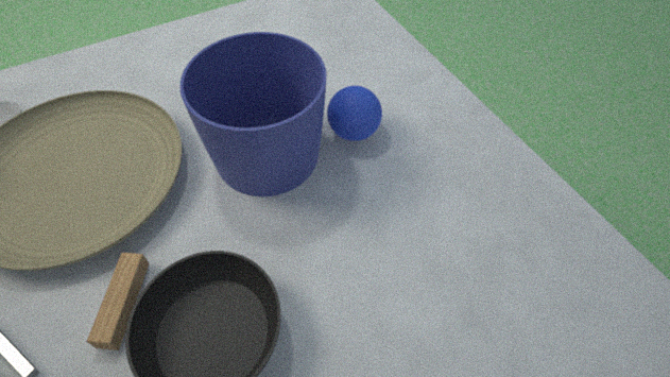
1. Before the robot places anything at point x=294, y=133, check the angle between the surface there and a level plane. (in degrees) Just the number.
86
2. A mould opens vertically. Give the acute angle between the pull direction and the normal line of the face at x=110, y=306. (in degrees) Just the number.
0
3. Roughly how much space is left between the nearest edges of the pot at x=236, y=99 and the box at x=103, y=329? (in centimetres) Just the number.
11.3
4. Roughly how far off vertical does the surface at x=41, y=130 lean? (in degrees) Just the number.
70
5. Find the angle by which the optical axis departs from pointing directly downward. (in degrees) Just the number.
34
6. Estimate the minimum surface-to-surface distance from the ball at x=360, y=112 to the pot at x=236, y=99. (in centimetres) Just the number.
1.2
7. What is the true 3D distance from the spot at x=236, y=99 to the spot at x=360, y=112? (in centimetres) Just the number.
15.3
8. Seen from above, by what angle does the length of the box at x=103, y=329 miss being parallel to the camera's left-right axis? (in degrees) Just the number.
86
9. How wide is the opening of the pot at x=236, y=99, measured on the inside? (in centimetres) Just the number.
13.9
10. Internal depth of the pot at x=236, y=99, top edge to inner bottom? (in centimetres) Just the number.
12.3
